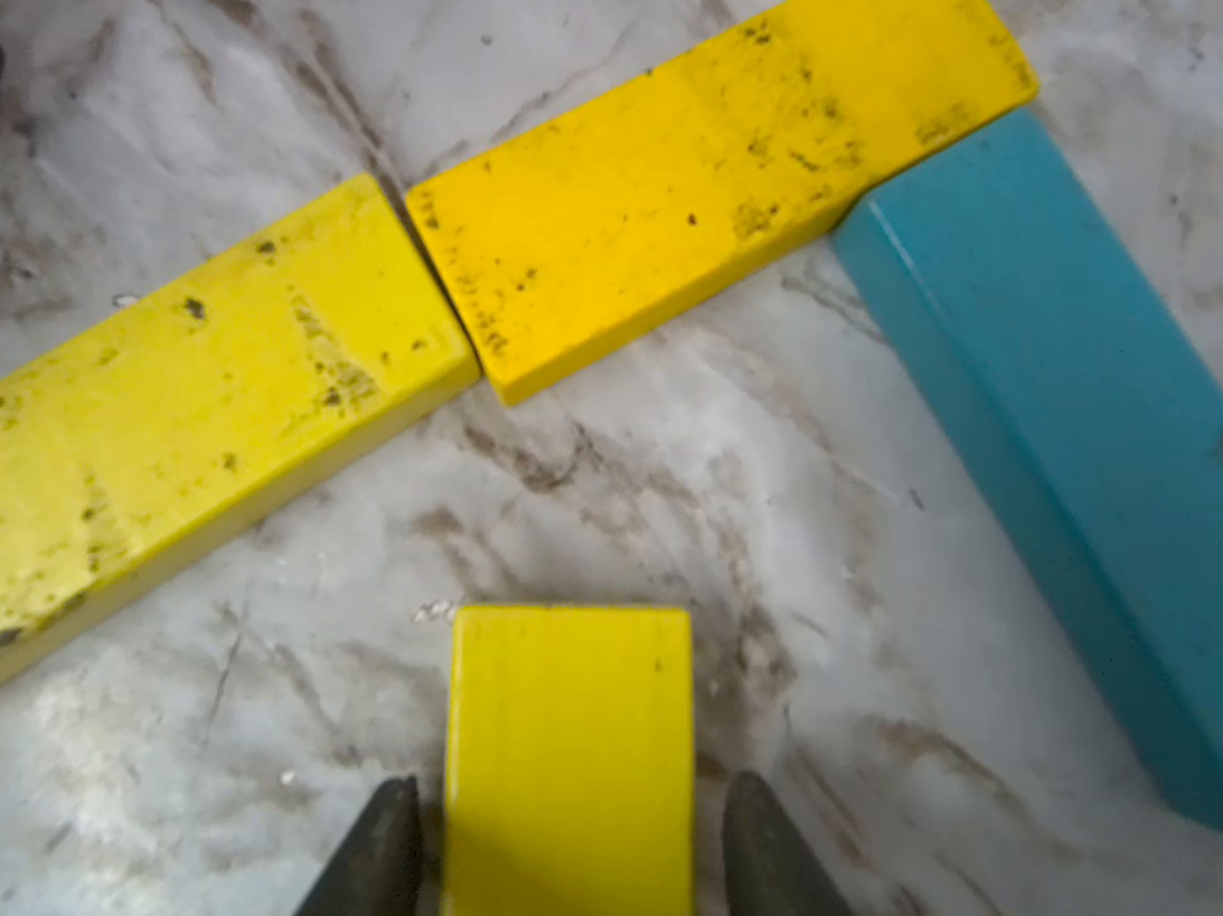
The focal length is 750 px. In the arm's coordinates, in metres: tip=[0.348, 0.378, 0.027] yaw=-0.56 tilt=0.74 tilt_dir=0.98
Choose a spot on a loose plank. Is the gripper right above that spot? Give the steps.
Loose plank: at (566, 828)
Going straight down, the gripper lands at: (579, 820)
Offset right in the picture ≈ -0.002 m
Offset up in the picture ≈ 0.001 m
Picture right, in the arm's axes = (cos(yaw), sin(yaw)) = (cos(-0.56), sin(-0.56)) = (0.847, -0.531)
Picture up, in the arm's axes = (-sin(yaw), cos(yaw)) = (0.531, 0.847)
Move = offset right · picture right + offset up · picture up = -0.002 · (0.847, -0.531) + 0.001 · (0.531, 0.847) = (-0.001, 0.002) m
Target = tip + move = (0.348, 0.378) + (-0.001, 0.002) = (0.347, 0.380) m
Distance to move = √((-0.001)² + 0.002²) = 0.002 m
Lined up (within 0.02 m)? 0.002 < 0.02, so yes
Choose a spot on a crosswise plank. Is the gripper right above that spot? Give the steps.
Crosswise plank: at (1131, 468)
Going straight down, the gripper lands at: (579, 820)
Offset right in the picture ≈ 0.071 m
Offset up in the picture ≈ 0.041 m
Picture right, in the arm's axes = (cos(yaw), sin(yaw)) = (cos(-0.56), sin(-0.56)) = (0.847, -0.531)
Picture up, in the arm's axes = (-sin(yaw), cos(yaw)) = (0.531, 0.847)
Move = offset right · picture right + offset up · picture up = 0.071 · (0.847, -0.531) + 0.041 · (0.531, 0.847) = (0.082, -0.003) m
Target = tip + move = (0.348, 0.378) + (0.082, -0.003) = (0.430, 0.375) m
Distance to move = √(0.082² + (-0.003)²) = 0.082 m
Lined up (within 0.02 m)? 0.082 ≥ 0.02, so no
